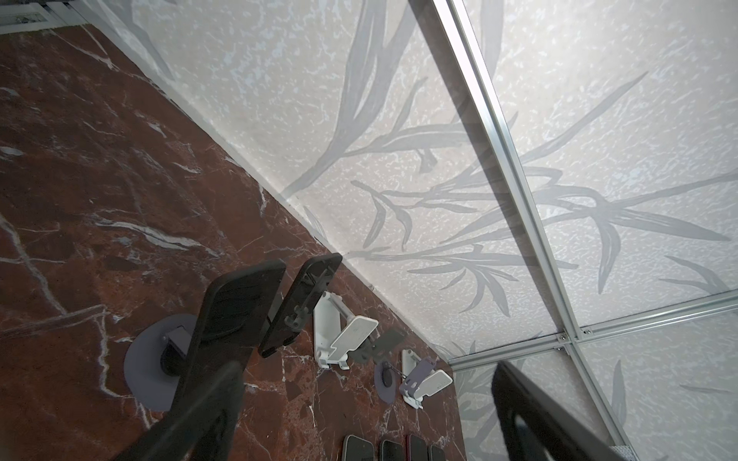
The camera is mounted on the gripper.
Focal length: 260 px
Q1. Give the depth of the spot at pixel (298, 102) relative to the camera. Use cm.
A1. 43.0

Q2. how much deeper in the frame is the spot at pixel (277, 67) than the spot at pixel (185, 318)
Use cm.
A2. 10.7

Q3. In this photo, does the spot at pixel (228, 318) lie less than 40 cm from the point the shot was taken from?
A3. Yes.

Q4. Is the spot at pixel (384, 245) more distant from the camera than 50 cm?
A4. Yes.

